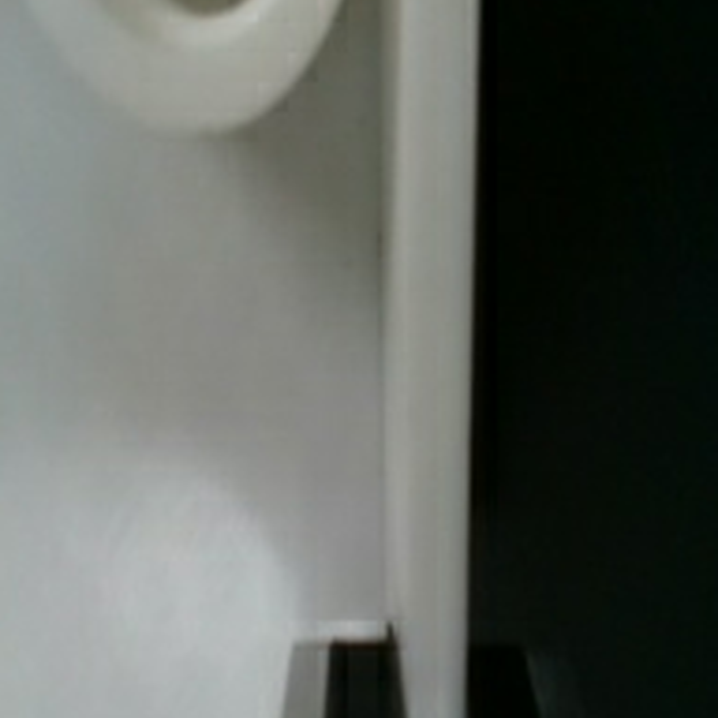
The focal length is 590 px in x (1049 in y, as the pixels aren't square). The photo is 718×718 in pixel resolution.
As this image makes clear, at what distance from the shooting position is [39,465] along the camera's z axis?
0.07 metres

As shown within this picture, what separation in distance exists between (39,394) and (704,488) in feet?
0.33

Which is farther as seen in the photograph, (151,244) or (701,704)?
(701,704)

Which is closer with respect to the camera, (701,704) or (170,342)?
(170,342)

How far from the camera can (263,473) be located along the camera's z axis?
0.249 ft

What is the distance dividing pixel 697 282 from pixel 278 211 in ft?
0.22

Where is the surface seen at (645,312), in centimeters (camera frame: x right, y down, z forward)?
(4.5, -0.4, 9.2)

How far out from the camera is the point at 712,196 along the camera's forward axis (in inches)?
3.55

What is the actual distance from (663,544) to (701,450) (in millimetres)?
11

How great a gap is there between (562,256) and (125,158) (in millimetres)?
62

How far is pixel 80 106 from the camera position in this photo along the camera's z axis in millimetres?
68

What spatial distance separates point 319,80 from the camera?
2.71 inches

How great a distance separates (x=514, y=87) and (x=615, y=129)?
16 mm

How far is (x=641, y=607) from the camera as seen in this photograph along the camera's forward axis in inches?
4.03

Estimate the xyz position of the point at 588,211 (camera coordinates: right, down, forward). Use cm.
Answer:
(3.5, -1.3, 8.9)

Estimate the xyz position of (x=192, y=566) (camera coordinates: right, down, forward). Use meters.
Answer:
(-0.021, 0.015, 0.077)

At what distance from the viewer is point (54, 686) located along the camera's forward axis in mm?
79

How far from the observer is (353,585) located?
0.258 ft

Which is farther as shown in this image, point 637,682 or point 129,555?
point 637,682

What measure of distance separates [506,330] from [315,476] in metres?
0.03

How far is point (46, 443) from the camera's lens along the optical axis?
0.07 m
